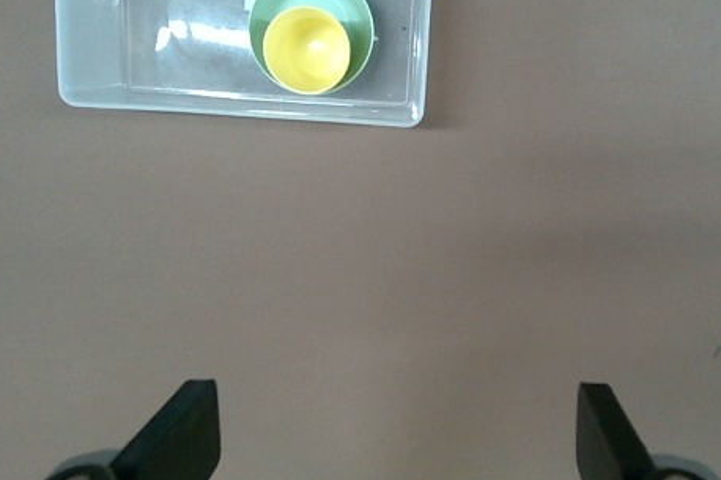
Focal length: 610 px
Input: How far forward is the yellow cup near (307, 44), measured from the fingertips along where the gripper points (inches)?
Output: 15.8
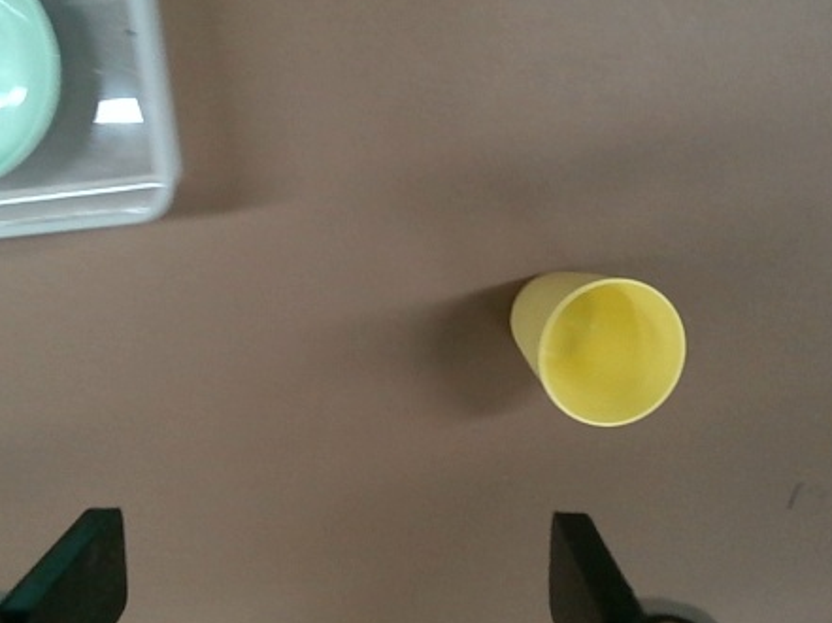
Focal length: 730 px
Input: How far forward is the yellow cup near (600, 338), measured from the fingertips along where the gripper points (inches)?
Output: 10.3
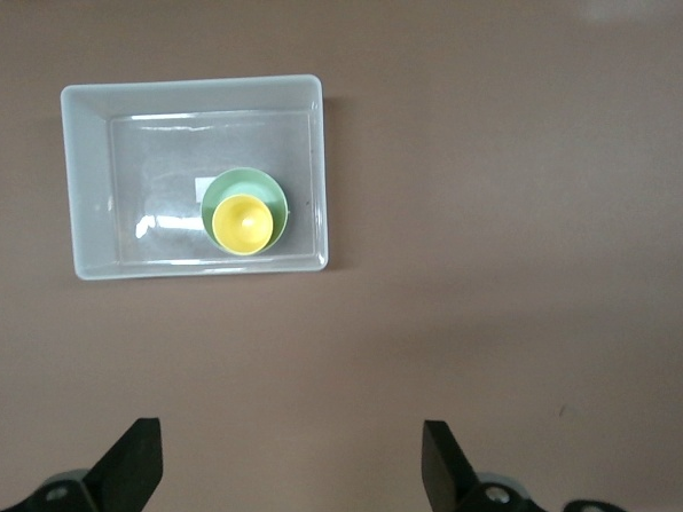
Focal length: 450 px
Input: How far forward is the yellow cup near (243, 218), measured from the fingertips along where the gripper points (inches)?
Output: 16.6
